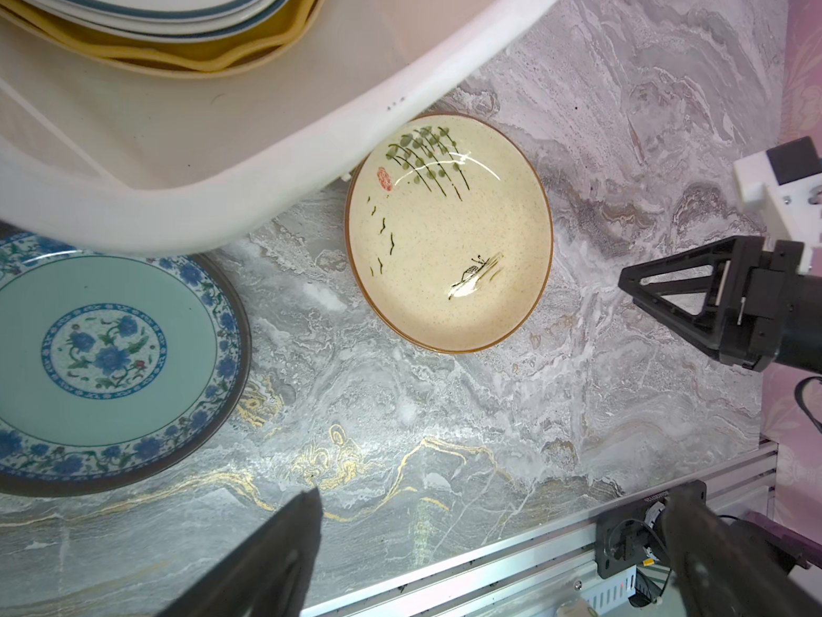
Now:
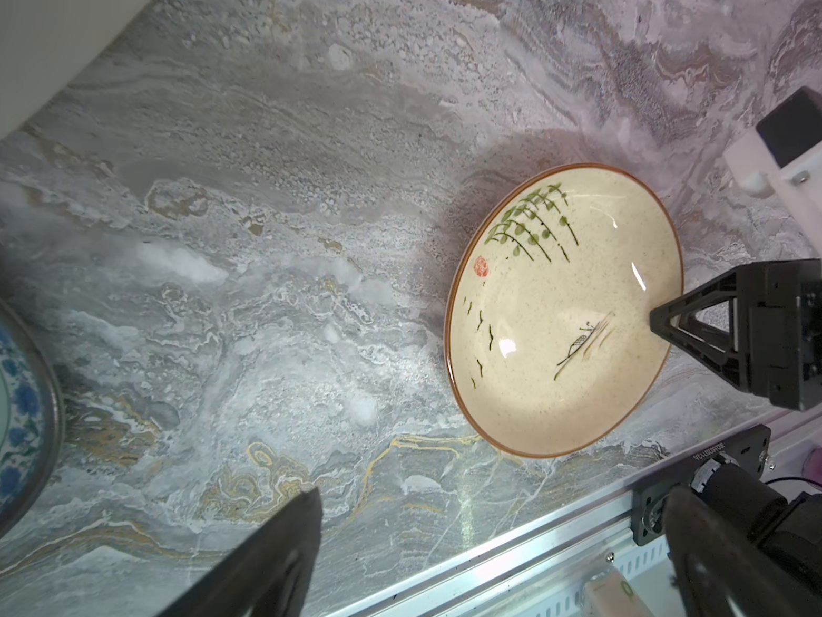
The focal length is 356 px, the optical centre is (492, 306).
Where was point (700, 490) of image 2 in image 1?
[651, 526]
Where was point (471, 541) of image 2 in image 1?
[467, 544]
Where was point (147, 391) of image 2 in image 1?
[283, 375]
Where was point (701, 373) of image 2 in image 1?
[644, 422]
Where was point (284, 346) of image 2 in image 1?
[368, 358]
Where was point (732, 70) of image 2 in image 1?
[649, 219]
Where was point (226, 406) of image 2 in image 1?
[324, 394]
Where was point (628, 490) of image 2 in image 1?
[592, 522]
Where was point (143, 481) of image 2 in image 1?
[262, 440]
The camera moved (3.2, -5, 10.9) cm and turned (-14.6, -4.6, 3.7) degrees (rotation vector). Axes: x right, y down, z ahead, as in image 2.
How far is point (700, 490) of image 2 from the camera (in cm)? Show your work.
In image 1: (651, 526)
Lens distortion: small, but non-square pixels can throw off triangulation
Depth by eye ≈ 35.8 cm
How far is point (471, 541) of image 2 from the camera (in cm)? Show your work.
In image 1: (467, 544)
Lens distortion: small, but non-square pixels can throw off triangulation
Depth by eye ≈ 27.6 cm
